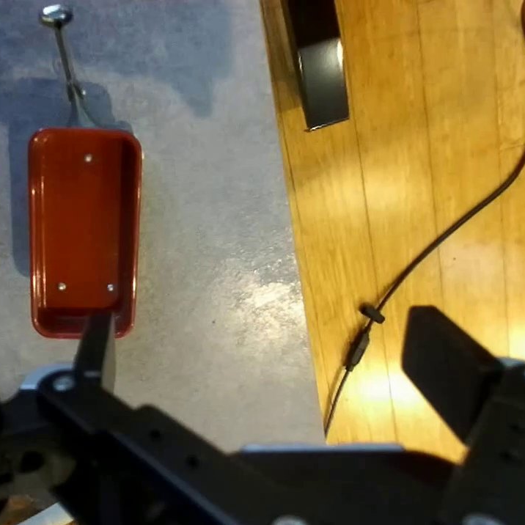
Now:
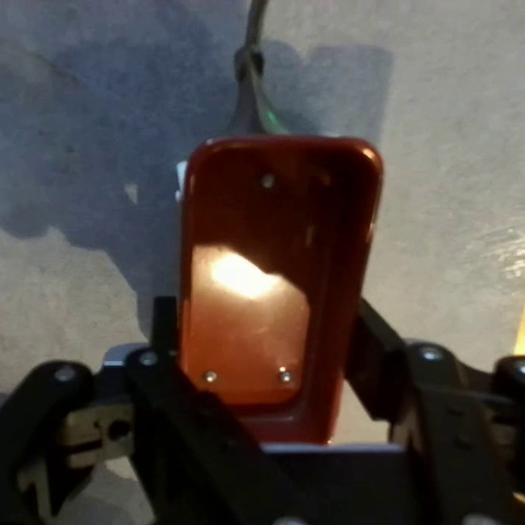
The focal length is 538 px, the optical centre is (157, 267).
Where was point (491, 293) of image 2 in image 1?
[276, 285]
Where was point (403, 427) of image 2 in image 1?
on the gripper
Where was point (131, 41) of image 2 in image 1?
[24, 179]
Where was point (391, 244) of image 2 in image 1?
[204, 266]
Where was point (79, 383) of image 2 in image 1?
on the gripper
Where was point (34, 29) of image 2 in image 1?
out of view
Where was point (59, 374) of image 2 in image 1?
on the gripper
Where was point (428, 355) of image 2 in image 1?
on the gripper
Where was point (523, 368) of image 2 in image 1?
on the gripper
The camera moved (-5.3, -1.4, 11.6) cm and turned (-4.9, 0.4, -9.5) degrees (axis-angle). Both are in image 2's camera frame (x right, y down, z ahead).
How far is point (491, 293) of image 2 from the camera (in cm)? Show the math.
Match in image 1: (276, 285)
Lens distortion: small
With the camera's turn undone = (276, 285) rotated by (4.9, -0.4, 9.5) degrees = (271, 258)
Parallax in x = 271 - 491 = -220 px
Pixels from centre = 271 - 157 = 114 px
Depth = (focal length * move right - pixels from centre * move ahead) / parallax = (538 * (-5.3) - 114 * 11.6) / (-220) = (-2851.4 - 1322.4) / (-220) = -4173.8 / (-220) = 19.0 cm
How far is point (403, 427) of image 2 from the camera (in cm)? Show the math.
Match in image 1: it moves with the camera, so can't triangulate
Depth ≈ 10.9 cm
